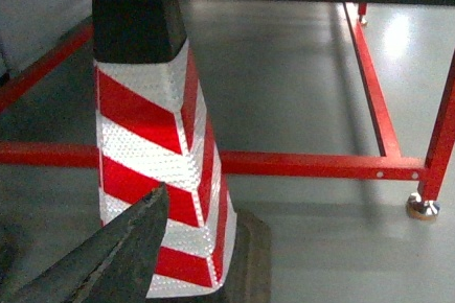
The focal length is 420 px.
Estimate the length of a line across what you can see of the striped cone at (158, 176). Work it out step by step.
Physical size ≈ 19.1 cm
Edges: (100, 192), (219, 160)
Apparent size = √((219 - 100)² + (192 - 160)²) = 123 px
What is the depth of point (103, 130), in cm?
57.0
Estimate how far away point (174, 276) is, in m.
0.682
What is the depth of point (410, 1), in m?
0.158
